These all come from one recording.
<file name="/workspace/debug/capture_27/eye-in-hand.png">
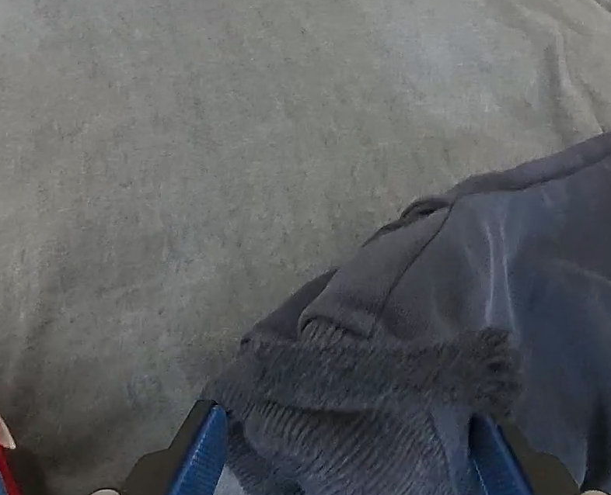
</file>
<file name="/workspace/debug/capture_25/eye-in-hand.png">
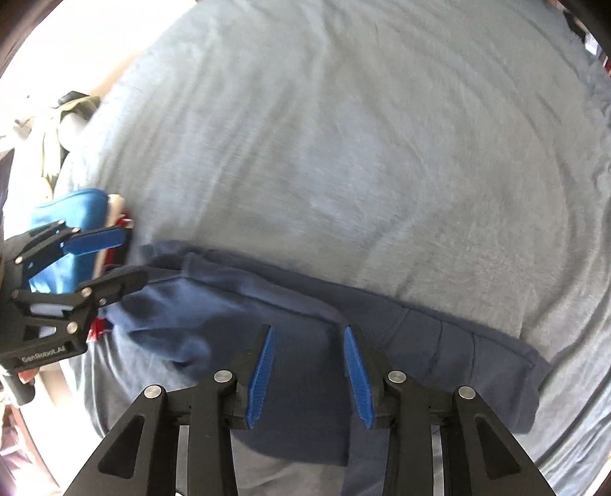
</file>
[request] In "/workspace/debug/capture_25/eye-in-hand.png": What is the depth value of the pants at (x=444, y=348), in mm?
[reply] 171
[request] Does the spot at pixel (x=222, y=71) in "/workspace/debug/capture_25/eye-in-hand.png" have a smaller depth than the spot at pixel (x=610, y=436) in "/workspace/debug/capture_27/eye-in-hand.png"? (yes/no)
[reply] no
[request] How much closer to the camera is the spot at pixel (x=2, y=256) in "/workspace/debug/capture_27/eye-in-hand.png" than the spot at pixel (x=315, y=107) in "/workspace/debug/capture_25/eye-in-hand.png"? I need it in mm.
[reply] 79
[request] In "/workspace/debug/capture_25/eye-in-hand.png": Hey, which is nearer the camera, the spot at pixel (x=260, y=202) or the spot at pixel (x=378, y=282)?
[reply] spot at pixel (x=378, y=282)
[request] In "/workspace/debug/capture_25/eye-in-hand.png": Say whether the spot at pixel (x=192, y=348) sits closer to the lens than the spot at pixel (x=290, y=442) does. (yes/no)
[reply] no
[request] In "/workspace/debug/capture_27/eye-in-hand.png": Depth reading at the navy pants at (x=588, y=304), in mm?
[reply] 174
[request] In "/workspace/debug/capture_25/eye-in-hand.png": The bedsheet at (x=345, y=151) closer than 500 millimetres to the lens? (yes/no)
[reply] yes
